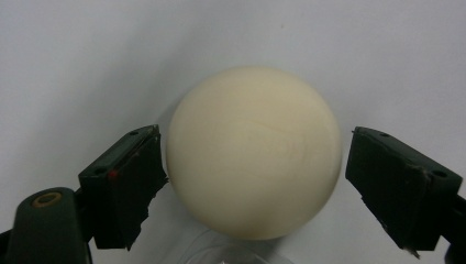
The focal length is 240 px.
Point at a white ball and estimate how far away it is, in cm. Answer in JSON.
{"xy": [254, 146], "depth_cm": 8.1}
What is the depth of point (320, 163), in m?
0.073
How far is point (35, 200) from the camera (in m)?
0.061
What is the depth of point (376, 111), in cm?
11.8
